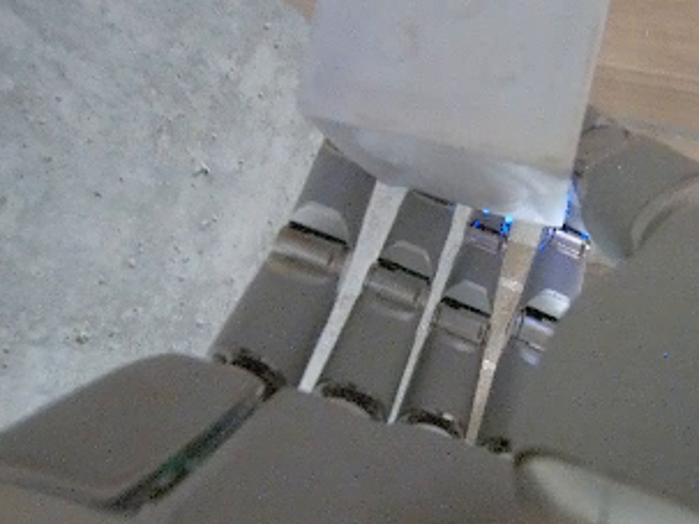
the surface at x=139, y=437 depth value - 0.070 m
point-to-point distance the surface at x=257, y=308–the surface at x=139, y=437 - 0.040 m
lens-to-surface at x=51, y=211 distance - 0.398 m
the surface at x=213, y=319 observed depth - 0.494 m
